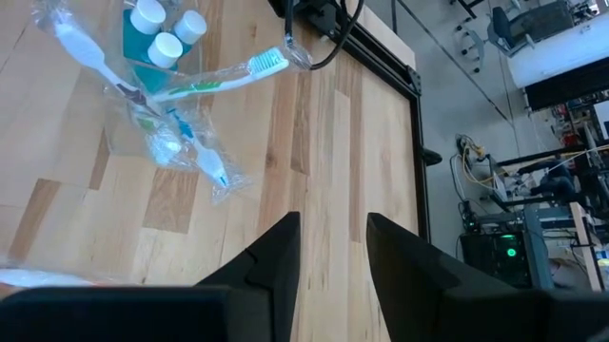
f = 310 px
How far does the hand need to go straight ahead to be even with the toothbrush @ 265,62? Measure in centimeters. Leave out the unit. 13
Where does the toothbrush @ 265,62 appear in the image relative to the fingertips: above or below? above
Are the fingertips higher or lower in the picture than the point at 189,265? higher
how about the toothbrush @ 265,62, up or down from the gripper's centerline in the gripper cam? up
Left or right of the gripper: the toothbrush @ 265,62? left
